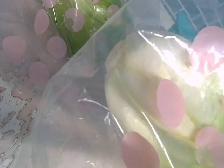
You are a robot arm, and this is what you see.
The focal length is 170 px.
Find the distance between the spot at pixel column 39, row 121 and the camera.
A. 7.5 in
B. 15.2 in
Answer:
A.
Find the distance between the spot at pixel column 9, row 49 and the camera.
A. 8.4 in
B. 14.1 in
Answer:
A.
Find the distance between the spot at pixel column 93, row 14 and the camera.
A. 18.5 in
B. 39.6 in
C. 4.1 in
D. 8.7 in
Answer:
D.
